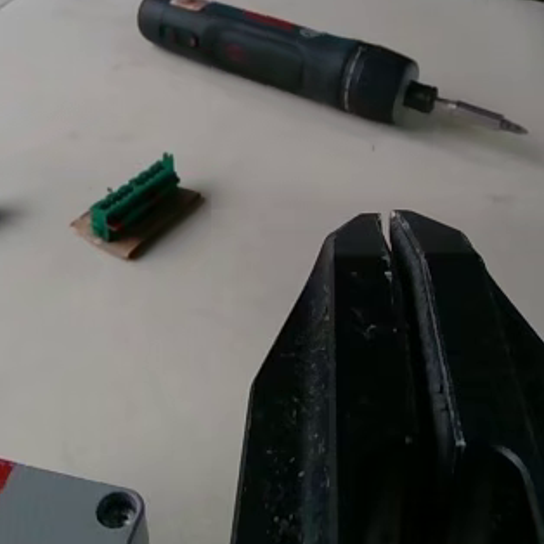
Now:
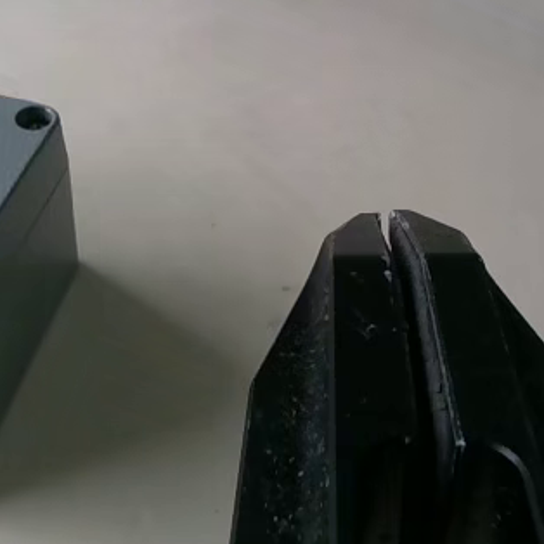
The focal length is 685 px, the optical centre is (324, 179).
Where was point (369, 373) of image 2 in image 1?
on the gripper
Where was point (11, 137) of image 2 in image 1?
[94, 539]
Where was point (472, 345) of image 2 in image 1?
on the gripper
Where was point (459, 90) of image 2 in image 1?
hidden
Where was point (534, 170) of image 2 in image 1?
out of view
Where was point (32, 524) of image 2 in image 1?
out of view
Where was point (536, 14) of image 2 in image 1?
out of view
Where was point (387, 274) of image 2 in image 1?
on the gripper
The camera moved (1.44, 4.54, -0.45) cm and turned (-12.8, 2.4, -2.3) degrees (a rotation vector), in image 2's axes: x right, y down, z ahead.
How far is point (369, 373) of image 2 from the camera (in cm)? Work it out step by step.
Match in image 1: it moves with the camera, so can't triangulate
Depth ~ 6.3 cm
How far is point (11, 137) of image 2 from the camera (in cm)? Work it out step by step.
Match in image 1: (94, 539)
Lens distortion: too large to triangulate
Depth ~ 14.2 cm
